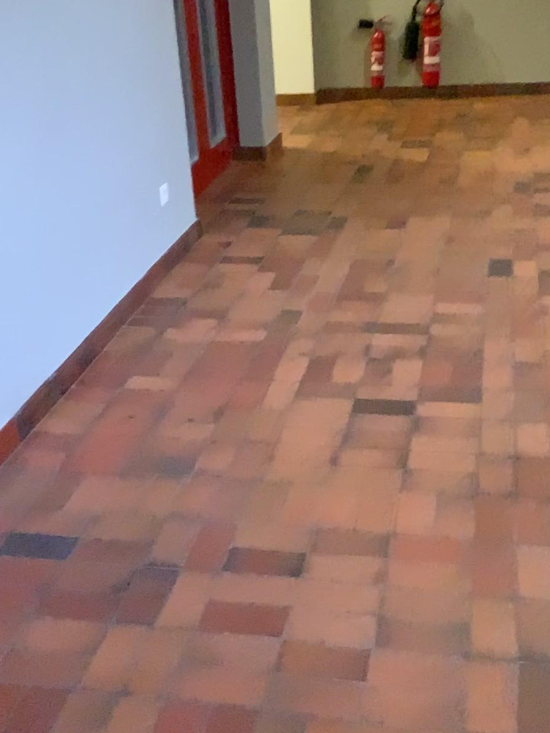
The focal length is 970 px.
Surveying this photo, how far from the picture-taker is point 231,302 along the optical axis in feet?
12.8

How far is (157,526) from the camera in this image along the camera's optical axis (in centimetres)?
258

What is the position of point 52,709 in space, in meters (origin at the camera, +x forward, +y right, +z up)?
(2.03, -0.45, -0.70)

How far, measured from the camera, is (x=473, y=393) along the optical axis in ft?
10.2

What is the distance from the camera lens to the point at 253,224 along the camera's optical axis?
4.78 meters

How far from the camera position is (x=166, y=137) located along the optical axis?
164 inches

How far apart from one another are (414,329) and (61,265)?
1283mm

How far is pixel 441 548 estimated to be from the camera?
241 centimetres

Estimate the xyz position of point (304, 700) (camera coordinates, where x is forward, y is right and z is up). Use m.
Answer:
(2.00, 0.06, -0.67)

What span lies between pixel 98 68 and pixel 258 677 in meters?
2.30

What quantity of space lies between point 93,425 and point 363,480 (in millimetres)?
899

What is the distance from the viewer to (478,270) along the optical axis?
160 inches

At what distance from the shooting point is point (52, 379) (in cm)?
329

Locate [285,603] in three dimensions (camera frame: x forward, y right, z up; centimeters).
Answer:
(227, 3, -55)

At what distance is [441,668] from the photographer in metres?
2.05

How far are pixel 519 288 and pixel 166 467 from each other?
1.75 m
